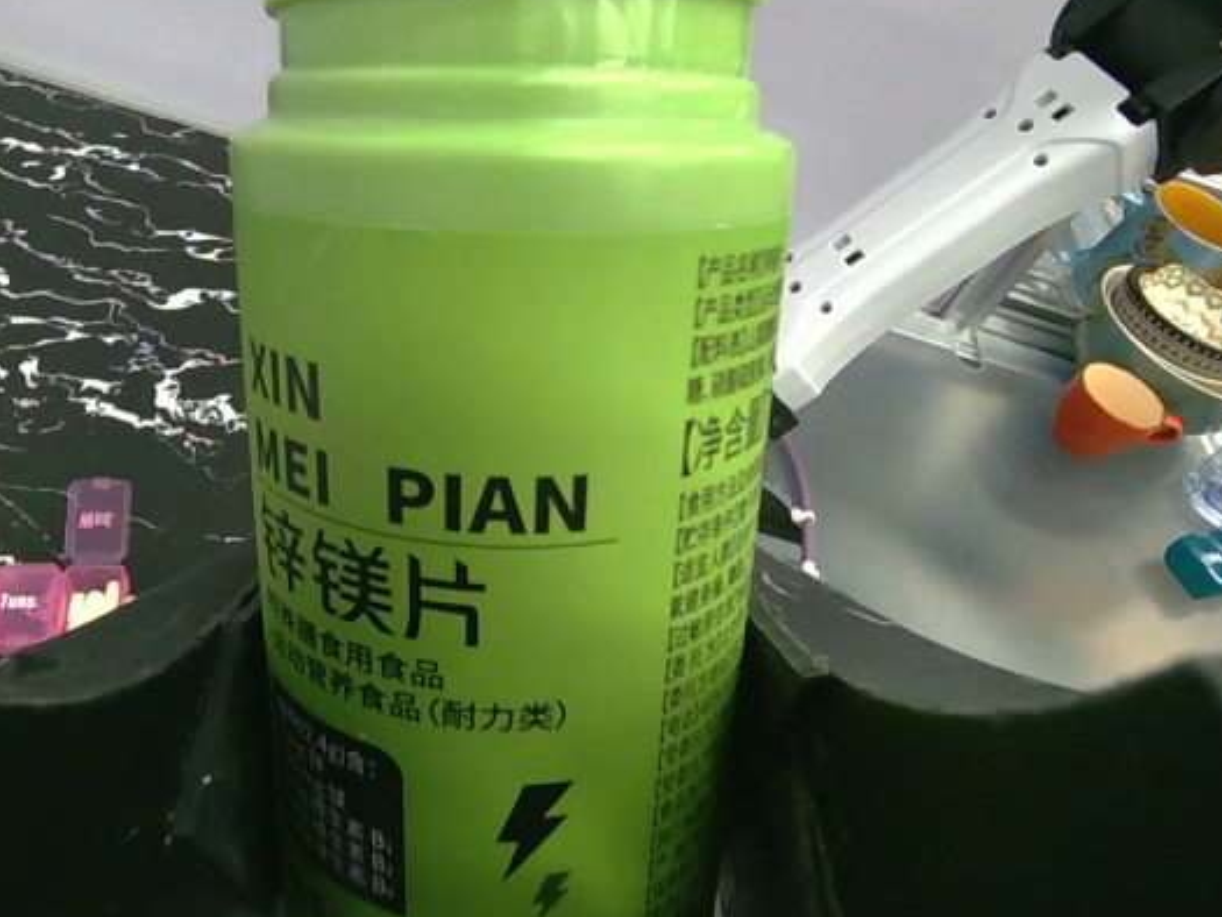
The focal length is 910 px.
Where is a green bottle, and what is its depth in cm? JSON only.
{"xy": [515, 192], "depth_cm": 6.2}
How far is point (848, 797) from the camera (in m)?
0.068
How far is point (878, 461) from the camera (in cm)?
63.6
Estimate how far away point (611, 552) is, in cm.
7.1
